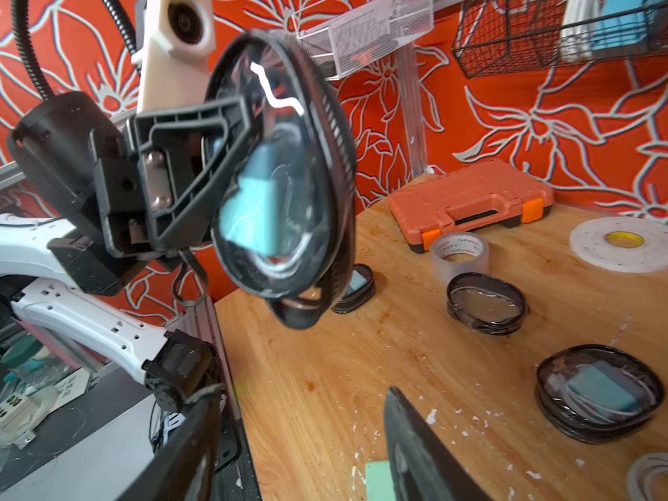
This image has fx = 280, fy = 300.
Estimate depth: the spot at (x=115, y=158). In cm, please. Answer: Approximately 13.9 cm.
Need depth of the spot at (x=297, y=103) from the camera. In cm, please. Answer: Approximately 10.1 cm.
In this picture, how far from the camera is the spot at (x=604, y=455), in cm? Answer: Approximately 31.7 cm.
